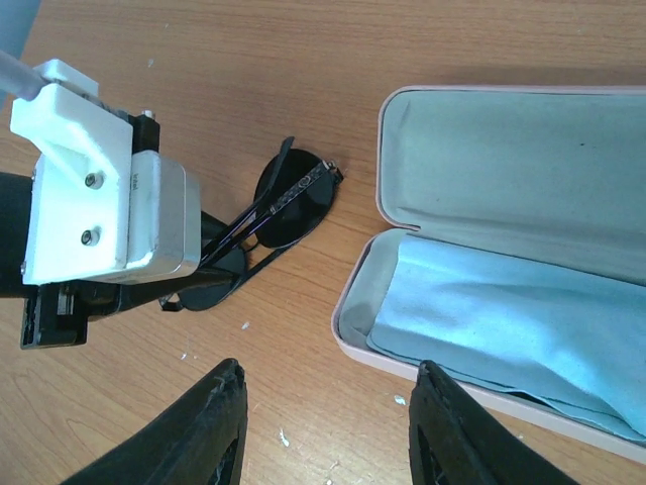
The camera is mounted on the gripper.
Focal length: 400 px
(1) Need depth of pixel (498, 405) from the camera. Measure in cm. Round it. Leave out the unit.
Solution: 15
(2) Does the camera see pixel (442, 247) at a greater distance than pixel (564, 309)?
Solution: Yes
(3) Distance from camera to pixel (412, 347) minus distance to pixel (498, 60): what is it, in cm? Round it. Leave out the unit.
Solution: -4
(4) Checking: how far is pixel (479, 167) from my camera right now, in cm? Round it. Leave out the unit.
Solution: 18
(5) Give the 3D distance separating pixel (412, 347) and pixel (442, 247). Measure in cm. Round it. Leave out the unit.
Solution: 5
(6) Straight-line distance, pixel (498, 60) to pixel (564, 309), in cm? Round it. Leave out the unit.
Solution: 13
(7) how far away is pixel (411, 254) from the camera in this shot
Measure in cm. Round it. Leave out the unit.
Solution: 20
